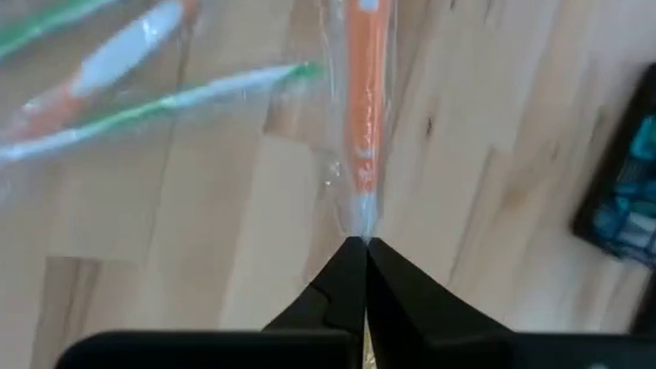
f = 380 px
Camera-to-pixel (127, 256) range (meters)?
0.194 m

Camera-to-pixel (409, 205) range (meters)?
0.250 m

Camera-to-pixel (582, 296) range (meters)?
0.341 m

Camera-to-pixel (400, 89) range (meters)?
0.229 m

